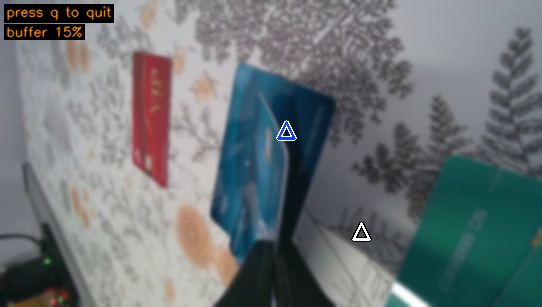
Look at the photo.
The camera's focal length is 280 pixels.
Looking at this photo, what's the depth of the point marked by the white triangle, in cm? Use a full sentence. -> In camera coordinates, the point marked by the white triangle has a depth of 9.5 cm.
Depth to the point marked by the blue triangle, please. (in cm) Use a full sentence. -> The point marked by the blue triangle is at a depth of 10.0 cm.
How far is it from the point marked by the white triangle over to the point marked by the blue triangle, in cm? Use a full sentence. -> The segment joining the point marked by the white triangle and the point marked by the blue triangle has a length of 4.4 cm.
